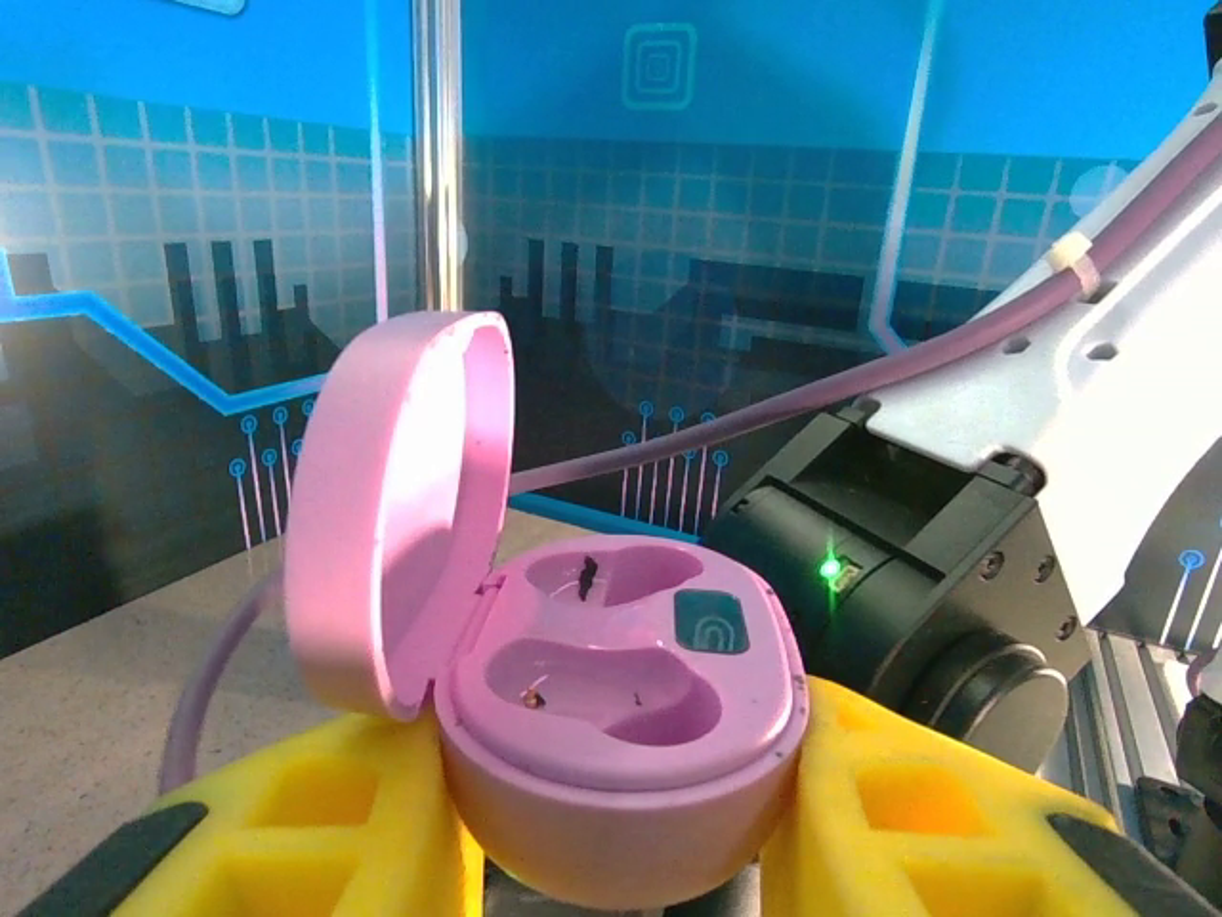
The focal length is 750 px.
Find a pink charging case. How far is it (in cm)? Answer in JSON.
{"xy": [613, 682], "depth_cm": 8.3}
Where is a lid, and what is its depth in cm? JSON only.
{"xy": [413, 539], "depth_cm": 9.1}
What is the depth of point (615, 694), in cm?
8.2
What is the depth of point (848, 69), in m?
0.65
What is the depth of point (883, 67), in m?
0.64
